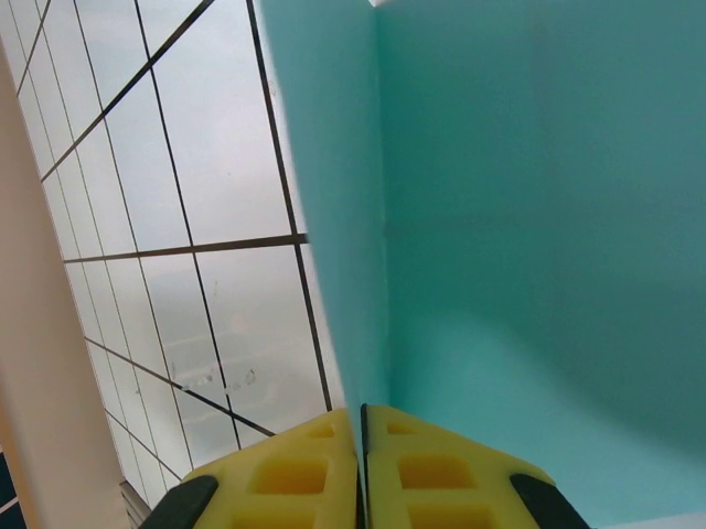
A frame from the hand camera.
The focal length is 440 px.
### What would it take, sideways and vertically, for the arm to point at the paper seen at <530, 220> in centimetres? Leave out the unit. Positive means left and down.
-3.9, -3.7

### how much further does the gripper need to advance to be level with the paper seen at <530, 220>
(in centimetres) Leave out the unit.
2.8

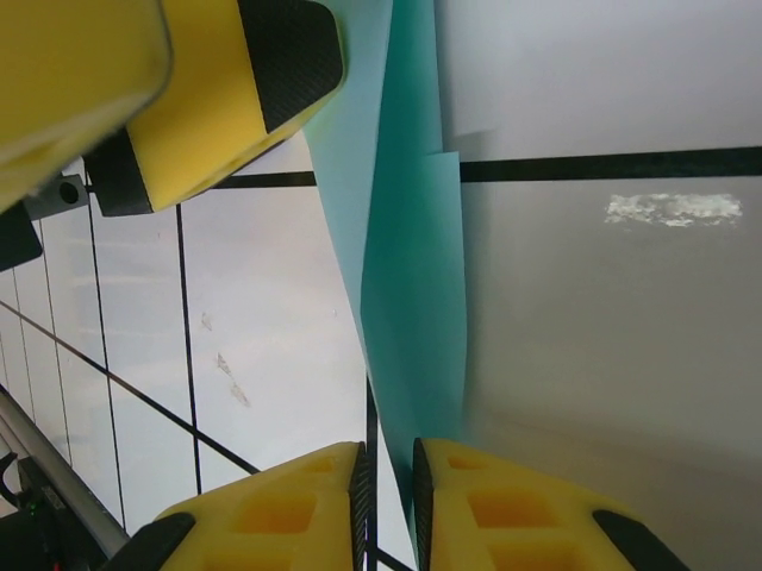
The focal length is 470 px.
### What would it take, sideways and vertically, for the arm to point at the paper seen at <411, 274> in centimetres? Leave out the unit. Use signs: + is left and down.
-0.5, -3.0

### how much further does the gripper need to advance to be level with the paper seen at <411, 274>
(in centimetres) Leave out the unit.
2.6

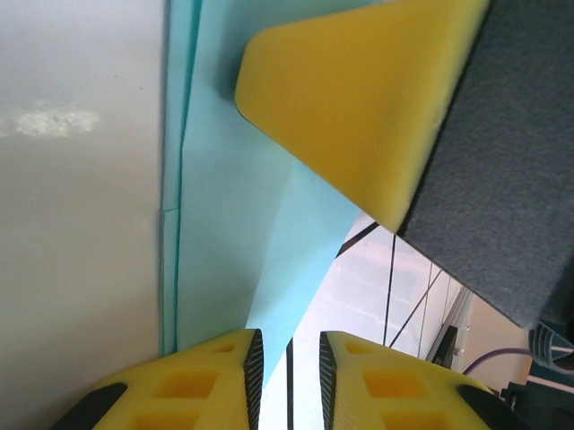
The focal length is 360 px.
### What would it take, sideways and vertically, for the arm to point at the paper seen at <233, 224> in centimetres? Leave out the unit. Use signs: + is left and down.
1.4, -3.2

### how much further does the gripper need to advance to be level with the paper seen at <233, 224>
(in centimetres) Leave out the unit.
0.9

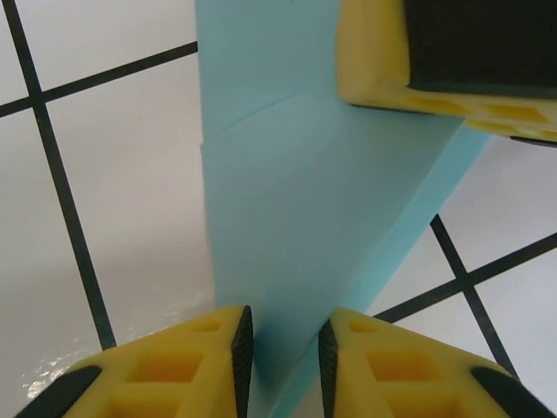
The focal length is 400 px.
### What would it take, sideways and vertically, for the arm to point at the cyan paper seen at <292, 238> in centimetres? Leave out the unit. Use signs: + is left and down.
-0.2, -1.1

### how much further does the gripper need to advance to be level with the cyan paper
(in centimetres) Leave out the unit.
1.9

